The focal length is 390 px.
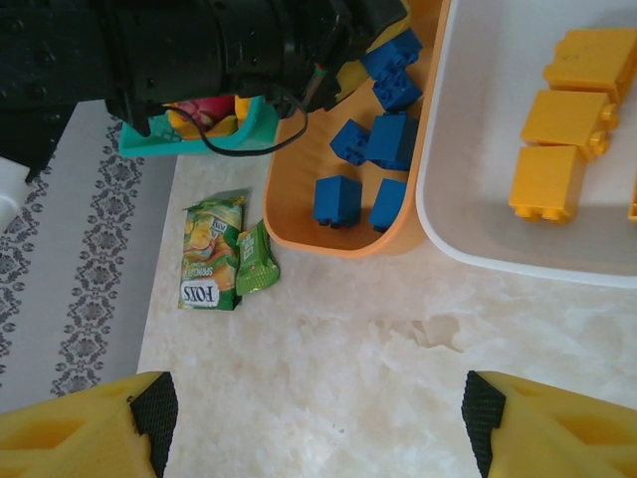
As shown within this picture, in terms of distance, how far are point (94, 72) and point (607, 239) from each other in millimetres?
289

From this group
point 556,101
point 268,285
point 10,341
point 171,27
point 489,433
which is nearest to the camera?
point 489,433

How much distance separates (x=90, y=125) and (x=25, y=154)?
55.1cm

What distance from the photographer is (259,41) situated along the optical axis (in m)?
0.219

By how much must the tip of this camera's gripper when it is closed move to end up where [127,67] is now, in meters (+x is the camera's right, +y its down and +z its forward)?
(-0.093, -0.120, 0.094)

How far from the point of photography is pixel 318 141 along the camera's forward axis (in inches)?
15.94

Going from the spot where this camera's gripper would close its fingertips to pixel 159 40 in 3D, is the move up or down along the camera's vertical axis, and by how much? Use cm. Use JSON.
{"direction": "up", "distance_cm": 13.5}

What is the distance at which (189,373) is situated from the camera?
529 mm

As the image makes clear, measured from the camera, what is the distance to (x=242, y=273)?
46.5cm

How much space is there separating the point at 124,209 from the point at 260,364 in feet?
1.354

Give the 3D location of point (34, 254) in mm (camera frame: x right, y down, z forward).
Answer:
(-429, 17, 585)

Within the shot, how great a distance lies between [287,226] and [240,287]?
0.439ft

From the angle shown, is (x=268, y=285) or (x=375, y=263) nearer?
(x=375, y=263)

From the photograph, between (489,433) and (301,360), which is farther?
(301,360)

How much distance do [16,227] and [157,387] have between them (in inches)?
25.05

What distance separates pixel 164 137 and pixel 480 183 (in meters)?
0.485

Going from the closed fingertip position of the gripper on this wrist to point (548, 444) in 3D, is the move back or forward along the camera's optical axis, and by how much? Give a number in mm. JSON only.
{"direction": "back", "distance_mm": 32}

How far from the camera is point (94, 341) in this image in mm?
645

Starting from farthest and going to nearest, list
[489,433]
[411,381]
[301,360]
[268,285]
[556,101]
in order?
[268,285] → [301,360] → [411,381] → [556,101] → [489,433]

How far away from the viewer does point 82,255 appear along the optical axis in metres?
0.631

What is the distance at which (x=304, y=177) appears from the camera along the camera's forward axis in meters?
0.397

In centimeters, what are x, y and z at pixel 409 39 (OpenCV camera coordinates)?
(7.0, -15.7, 29.9)

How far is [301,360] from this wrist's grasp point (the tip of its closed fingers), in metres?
0.312

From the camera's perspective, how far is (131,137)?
58.0 cm

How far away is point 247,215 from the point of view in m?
0.501

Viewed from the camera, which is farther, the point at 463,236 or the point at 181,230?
the point at 181,230

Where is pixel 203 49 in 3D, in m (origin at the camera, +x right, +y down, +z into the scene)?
(-0.060, -0.101, 0.203)
